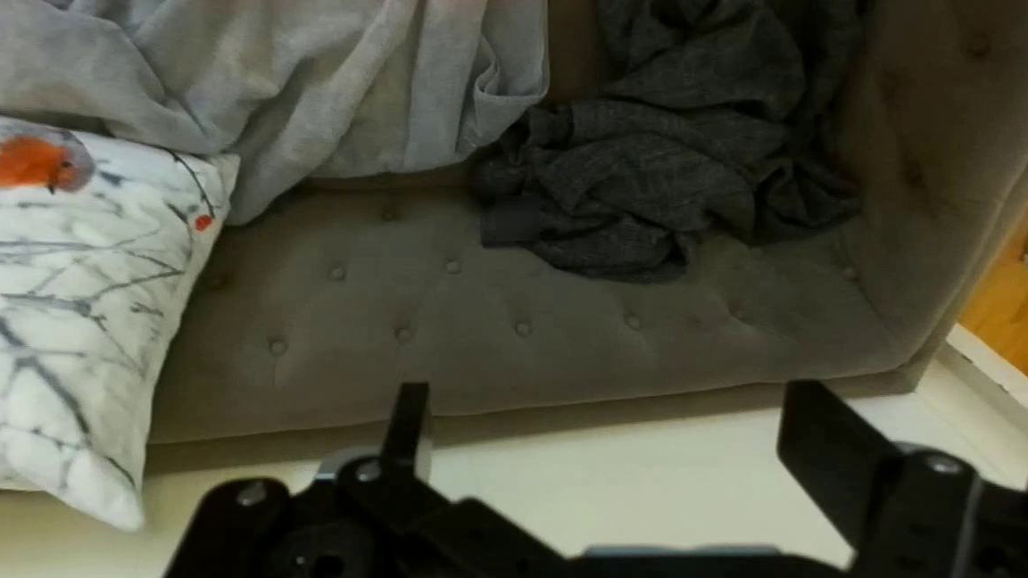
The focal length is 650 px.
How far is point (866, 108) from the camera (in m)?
0.935
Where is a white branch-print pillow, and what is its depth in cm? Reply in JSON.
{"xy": [44, 330], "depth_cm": 60.9}
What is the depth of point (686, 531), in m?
0.857
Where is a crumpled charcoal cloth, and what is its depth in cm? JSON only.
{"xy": [669, 170], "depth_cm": 88.3}
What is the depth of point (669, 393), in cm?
98.8
